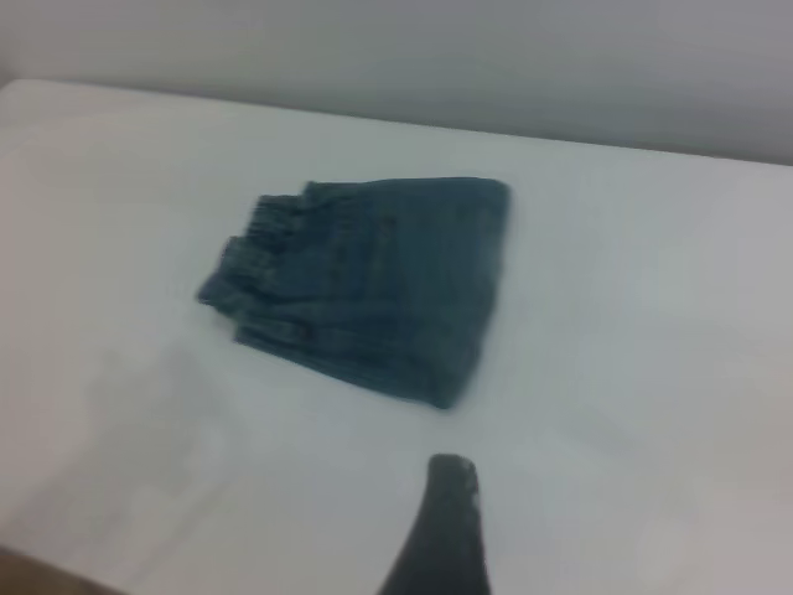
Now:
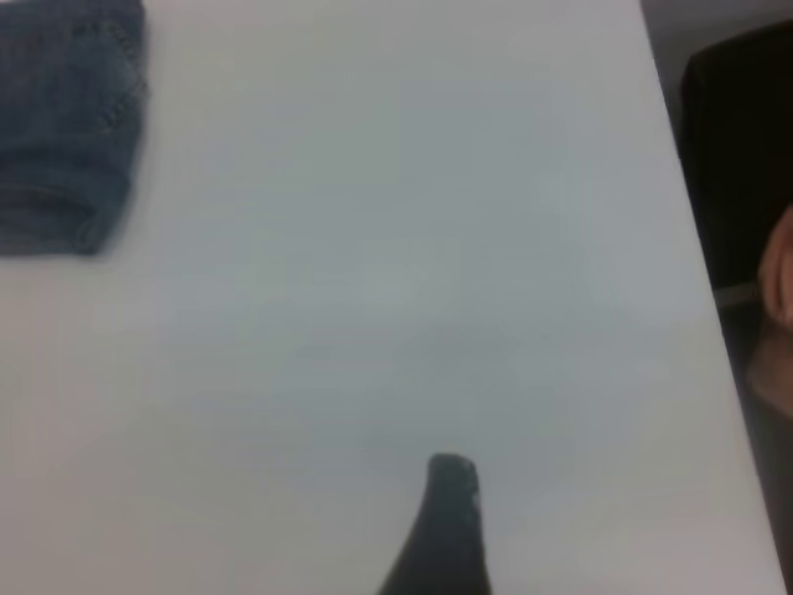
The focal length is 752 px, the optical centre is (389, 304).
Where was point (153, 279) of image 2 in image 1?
[489, 441]
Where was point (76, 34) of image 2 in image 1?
[454, 206]
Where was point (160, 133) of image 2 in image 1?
[509, 310]
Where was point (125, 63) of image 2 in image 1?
[489, 241]
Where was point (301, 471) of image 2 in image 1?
out of view
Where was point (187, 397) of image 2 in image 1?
[504, 551]
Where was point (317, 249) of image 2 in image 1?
[625, 448]
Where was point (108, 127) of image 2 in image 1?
[470, 298]
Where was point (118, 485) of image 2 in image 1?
out of view
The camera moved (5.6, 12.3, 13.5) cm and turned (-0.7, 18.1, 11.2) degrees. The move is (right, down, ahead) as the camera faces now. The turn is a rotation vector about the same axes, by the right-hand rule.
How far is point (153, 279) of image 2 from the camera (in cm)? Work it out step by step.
In image 1: (489, 441)
Lens distortion: small
Without the rotation = (489, 441) rotated by (0.7, -18.1, -11.2) degrees = (275, 433)
Disparity in y = 433 - 279 = 154 px
Pixels from centre = 433 - 304 = 129 px
Depth = (focal length × move down - pixels from centre × move ahead) / disparity = (752 × 12.3 - 129 × 13.5) / 154 = (9249.6 - 1741.5) / 154 = 7508.1 / 154 = 48.8 cm
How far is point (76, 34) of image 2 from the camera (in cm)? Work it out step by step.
In image 1: (454, 206)
Lens distortion: small
Without the rotation = (454, 206) rotated by (0.7, -18.1, -11.2) degrees = (192, 207)
Disparity in y = 207 - 34 = 173 px
Pixels from centre = 207 - 304 = -97 px
Depth = (focal length × move down - pixels from centre × move ahead) / disparity = (752 × 12.3 - (-97) × 13.5) / 173 = (9249.6 - (-1309.5)) / 173 = 10559.1 / 173 = 61.0 cm
